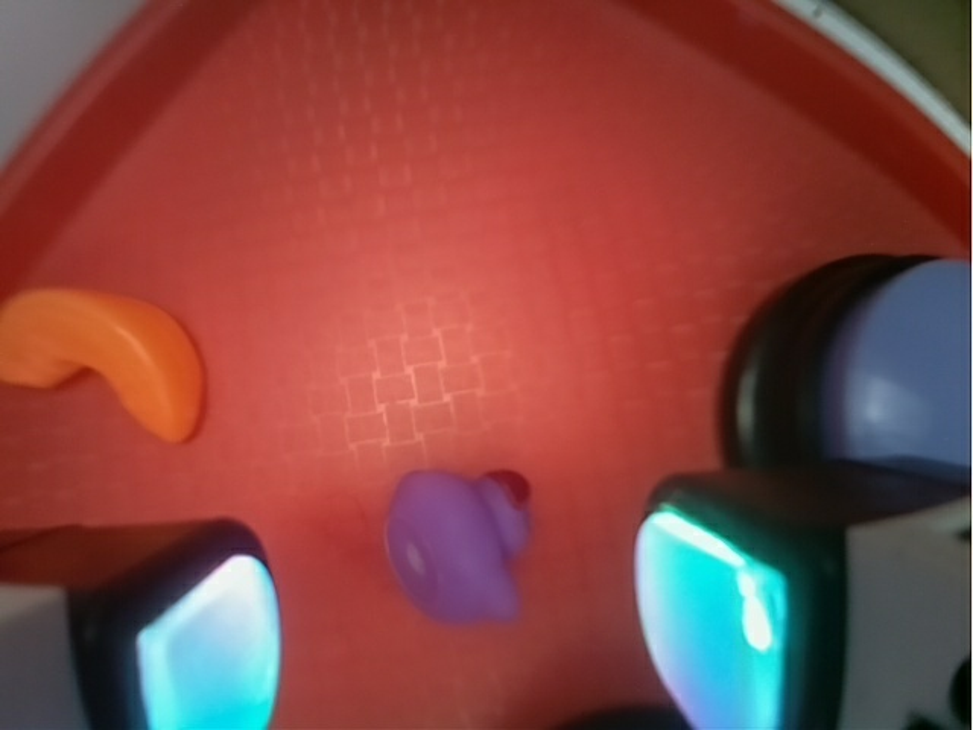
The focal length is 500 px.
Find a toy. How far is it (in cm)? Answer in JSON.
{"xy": [456, 545], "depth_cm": 9.5}
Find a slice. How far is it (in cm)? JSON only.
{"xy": [116, 358], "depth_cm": 11.6}
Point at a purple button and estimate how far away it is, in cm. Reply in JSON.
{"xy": [897, 380], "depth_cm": 9.0}
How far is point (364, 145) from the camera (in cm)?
13.9
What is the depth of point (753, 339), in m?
0.12
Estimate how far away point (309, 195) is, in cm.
13.6
